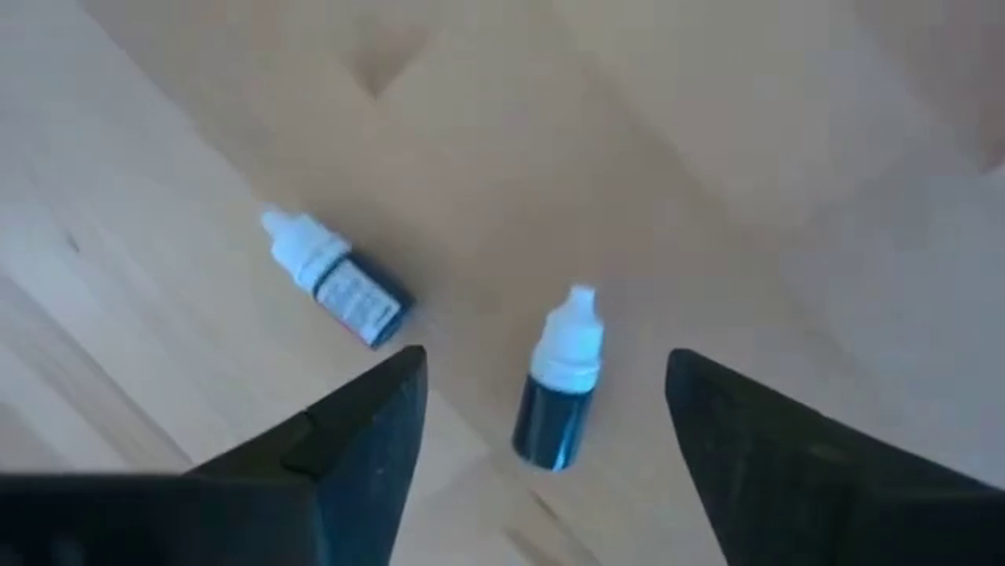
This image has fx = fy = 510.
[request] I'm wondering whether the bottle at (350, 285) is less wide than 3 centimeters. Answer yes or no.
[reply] Yes
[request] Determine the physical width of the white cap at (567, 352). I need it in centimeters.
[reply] 1.5 centimeters
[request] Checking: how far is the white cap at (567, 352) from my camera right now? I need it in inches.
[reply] 5.0 inches
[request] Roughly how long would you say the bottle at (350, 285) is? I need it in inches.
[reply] 1.9 inches
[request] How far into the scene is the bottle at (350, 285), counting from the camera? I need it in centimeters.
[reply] 13.3 centimeters
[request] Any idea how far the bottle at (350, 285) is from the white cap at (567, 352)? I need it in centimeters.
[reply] 5.9 centimeters
